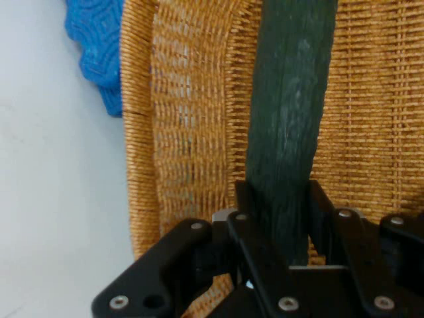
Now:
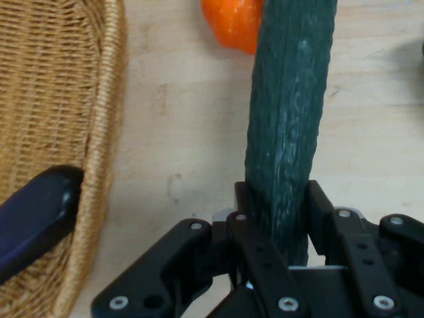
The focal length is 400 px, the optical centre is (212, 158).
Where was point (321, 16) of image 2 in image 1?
moved
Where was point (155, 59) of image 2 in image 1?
out of view
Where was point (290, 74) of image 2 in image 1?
moved
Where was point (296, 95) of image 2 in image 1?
moved
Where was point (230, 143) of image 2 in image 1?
out of view
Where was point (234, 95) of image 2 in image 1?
out of view
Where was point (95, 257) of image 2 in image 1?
out of view
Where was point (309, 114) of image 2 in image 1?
moved
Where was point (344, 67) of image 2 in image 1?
out of view
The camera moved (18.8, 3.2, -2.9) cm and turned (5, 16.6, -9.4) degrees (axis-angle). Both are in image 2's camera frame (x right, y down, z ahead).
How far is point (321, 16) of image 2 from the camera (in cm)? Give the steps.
In image 1: it moved, so can't triangulate
Estimated depth ≈ 17.2 cm
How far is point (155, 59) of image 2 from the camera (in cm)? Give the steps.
In image 1: out of view, so can't triangulate
Estimated depth ≈ 30.7 cm
